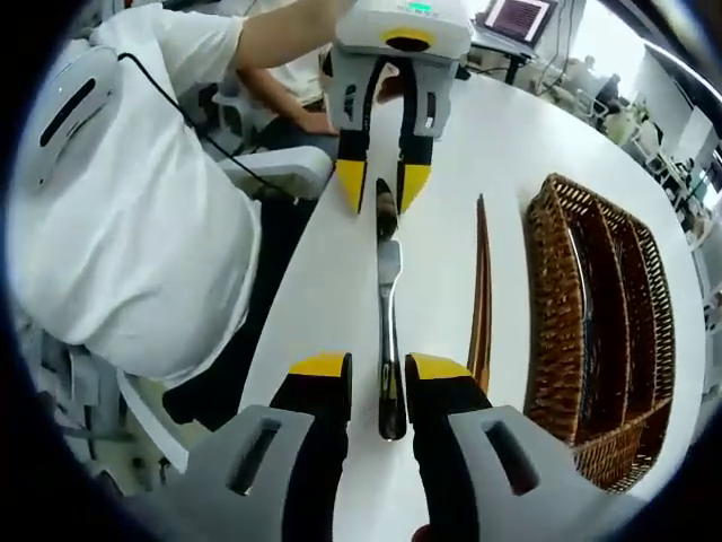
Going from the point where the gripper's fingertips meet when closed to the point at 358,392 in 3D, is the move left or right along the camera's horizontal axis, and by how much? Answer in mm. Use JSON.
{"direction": "left", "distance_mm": 23}

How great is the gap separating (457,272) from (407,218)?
2.53 inches

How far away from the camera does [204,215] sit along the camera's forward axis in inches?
8.23

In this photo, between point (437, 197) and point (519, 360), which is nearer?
point (519, 360)

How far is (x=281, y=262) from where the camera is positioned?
0.33 metres

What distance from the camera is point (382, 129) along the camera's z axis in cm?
28.2

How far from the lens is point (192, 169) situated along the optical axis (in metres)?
0.20

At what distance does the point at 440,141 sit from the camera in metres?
0.27

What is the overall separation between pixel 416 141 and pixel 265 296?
26.8 centimetres

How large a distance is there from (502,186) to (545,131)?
0.27m

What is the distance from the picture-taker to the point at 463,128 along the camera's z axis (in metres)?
0.30

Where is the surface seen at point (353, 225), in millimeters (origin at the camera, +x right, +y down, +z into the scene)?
(-18, -23, 204)

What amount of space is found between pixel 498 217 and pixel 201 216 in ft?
1.01

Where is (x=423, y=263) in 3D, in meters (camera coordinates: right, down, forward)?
(0.038, 0.009, 0.188)

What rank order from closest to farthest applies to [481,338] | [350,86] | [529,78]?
[350,86]
[481,338]
[529,78]

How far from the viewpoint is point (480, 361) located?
14.9 cm

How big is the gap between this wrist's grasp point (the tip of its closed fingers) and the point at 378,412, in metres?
0.05

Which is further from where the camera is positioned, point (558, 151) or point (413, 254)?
point (558, 151)

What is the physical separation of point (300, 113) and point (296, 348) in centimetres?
65.7

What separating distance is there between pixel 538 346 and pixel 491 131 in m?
0.31

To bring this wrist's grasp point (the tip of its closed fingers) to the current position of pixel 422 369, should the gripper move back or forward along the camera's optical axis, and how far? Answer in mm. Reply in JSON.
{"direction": "back", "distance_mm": 38}

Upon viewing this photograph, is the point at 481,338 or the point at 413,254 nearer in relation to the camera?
the point at 481,338

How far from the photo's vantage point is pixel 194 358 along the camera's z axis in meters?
0.21

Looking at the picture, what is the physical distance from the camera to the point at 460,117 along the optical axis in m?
0.32

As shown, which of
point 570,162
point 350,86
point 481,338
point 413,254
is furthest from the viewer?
point 570,162

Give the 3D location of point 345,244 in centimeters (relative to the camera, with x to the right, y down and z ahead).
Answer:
(-2.4, -0.7, 19.4)

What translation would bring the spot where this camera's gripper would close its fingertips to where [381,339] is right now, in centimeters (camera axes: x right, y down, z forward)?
(-0.7, 0.4, 2.9)
